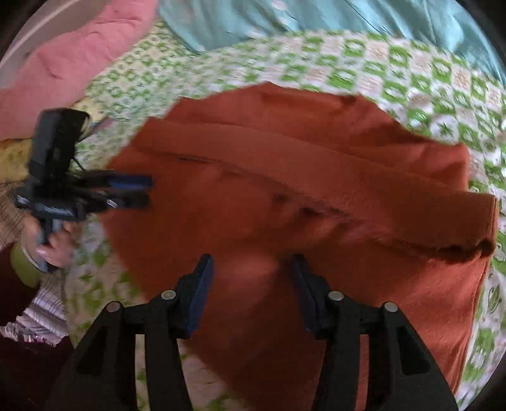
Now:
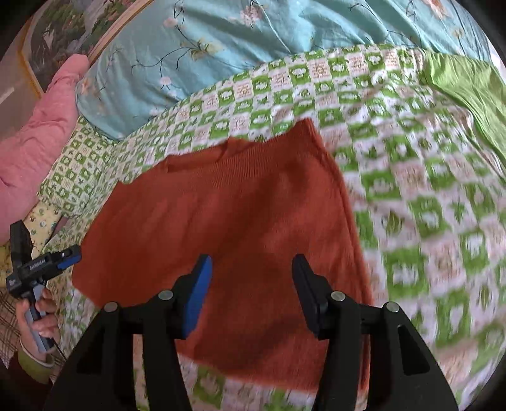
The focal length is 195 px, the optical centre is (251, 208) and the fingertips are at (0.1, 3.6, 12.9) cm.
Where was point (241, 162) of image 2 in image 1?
[367, 131]
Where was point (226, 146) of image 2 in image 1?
[352, 102]
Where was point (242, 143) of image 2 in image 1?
[373, 109]
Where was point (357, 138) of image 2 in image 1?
[492, 181]
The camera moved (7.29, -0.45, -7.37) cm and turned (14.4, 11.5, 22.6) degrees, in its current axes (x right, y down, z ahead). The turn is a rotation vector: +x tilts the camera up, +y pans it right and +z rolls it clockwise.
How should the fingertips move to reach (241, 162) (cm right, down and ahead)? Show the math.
Same point in image 1: (367, 131)
Lens distortion: too large to triangulate
Estimated depth ≈ 26.5 cm
Right of the camera ≈ -1.4 cm
Down from the camera ≈ -6.4 cm
From the fingertips = (right, down, depth) − fingertips = (-1.4, -6.4, 26.5) − (0.1, 3.6, 12.9) = (-1.5, -10.0, 13.6) cm
Between the fingers? no
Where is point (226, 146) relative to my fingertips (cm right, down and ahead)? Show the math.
Same point in image 1: (352, 102)
Lens distortion: too large to triangulate
Estimated depth ≈ 32.1 cm
Right of the camera ≈ -4.3 cm
Down from the camera ≈ -10.7 cm
From the fingertips = (right, down, depth) − fingertips = (-4.3, -10.7, 32.1) − (0.1, 3.6, 12.9) = (-4.4, -14.3, 19.2) cm
Between the fingers? no
